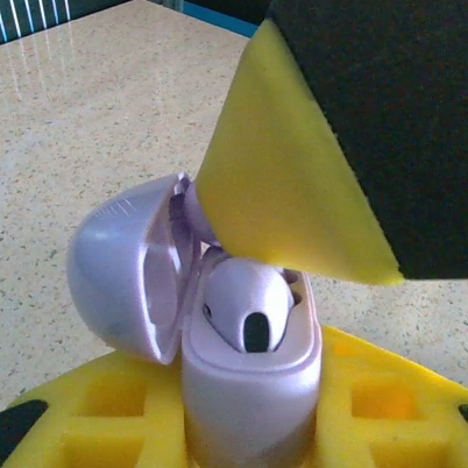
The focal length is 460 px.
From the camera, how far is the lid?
2 inches.

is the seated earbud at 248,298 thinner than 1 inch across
Yes.

